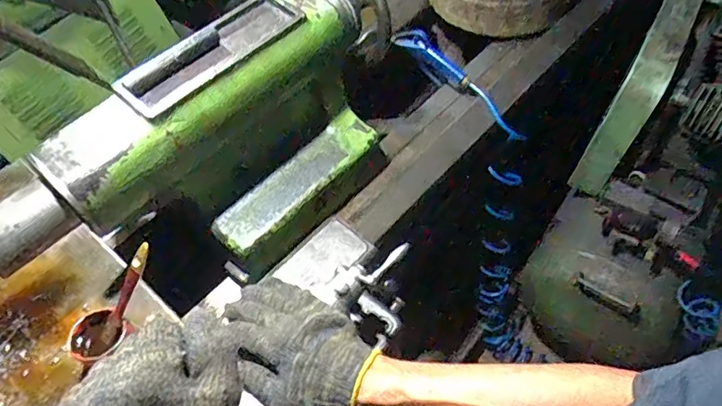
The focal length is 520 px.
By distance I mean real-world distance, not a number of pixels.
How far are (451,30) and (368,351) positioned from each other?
0.844m

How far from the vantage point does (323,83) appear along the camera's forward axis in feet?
2.543

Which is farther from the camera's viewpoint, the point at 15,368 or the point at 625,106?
the point at 625,106

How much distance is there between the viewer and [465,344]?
1.431m

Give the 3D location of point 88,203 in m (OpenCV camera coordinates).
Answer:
(-0.296, 0.000, 0.566)

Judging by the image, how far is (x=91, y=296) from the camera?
0.658 metres

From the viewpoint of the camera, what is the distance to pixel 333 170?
79.3 cm

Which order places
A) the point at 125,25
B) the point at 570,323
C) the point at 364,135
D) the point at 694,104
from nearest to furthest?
the point at 364,135, the point at 694,104, the point at 570,323, the point at 125,25

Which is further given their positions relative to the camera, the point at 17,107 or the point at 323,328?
the point at 17,107

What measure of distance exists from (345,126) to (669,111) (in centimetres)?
64.4

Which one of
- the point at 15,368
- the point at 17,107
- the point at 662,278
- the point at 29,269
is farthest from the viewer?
the point at 17,107

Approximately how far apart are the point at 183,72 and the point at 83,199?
0.641ft

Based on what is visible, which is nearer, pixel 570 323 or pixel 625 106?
pixel 625 106

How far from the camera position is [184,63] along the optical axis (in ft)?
2.108

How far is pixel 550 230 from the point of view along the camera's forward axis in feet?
3.819

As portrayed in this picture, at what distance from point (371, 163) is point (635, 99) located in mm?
615

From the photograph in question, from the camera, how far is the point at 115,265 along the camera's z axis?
691 mm

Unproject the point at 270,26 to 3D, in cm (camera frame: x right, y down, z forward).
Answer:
(-11.8, -23.1, 68.2)

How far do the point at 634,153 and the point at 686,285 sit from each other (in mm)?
300

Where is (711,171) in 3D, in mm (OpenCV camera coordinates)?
(734, -66, 1091)

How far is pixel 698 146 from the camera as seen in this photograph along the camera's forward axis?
3.446ft

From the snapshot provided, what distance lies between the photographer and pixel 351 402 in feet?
1.563

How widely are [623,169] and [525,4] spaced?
0.402m
